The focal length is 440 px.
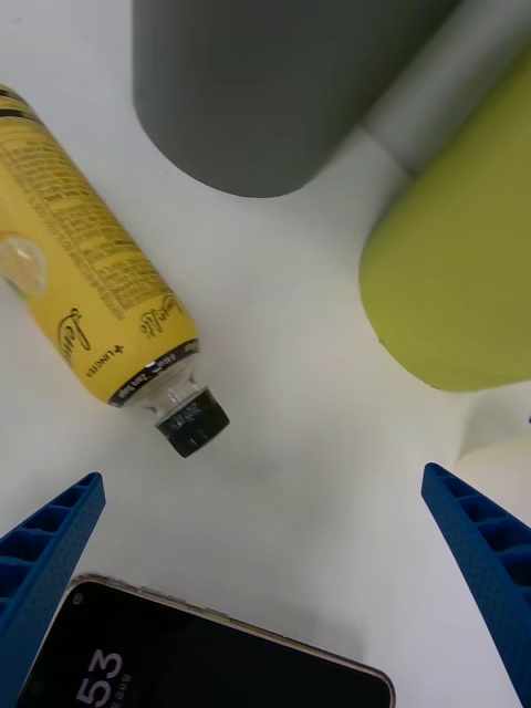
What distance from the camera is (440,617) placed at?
26.6 cm

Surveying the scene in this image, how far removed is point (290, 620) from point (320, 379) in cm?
14.1

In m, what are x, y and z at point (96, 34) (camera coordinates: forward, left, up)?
(0.317, 0.123, 0.236)

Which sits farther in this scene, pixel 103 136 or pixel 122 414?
pixel 103 136

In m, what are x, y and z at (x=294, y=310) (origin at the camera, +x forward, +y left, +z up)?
(0.300, -0.021, 0.031)

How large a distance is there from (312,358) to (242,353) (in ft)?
0.162

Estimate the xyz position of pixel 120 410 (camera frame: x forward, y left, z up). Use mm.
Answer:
(236, 78, -31)

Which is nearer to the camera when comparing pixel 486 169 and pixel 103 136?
pixel 486 169

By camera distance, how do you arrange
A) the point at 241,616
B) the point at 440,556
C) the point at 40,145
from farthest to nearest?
the point at 440,556, the point at 241,616, the point at 40,145

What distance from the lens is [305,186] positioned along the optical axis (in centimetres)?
34.3

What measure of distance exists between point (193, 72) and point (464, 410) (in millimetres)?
289

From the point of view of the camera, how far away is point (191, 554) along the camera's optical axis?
226mm

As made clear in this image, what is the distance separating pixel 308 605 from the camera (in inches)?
9.39

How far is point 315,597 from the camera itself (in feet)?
0.792

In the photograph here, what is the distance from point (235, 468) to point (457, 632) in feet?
0.572

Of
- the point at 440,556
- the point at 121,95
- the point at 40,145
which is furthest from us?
the point at 121,95

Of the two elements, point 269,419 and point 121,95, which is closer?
point 269,419

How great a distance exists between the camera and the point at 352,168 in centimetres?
37.1

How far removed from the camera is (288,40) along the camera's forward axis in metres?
0.203

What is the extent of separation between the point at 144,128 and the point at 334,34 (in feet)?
0.513

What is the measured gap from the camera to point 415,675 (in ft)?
0.814

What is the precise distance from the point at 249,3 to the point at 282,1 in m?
0.016

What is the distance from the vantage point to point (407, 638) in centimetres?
25.3
